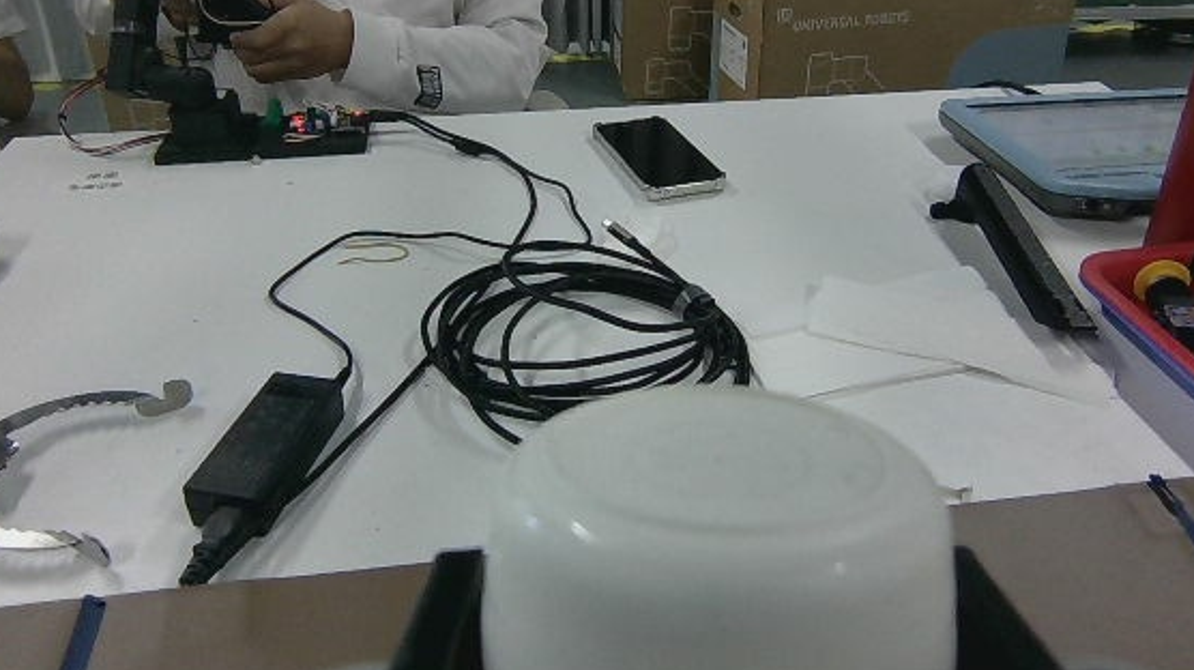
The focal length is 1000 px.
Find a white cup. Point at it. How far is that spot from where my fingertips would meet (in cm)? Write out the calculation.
Where the fingertips would meet: at (700, 595), depth ≈ 16.0 cm
White cup: at (720, 559), depth ≈ 10.5 cm
Ahead = object depth - fingertip depth = 10.5 - 16.0 = -5.5 cm
Right of the fingertips ≈ -0.2 cm
Down from the fingertips ≈ -2.4 cm
Total distance = √(ahead² + right² + down²) = √((-5.5)² + (-0.2)² + (-2.4)²) = 6.0 cm
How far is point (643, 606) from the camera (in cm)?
10.4
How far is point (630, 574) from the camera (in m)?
0.105
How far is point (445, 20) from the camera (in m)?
1.327
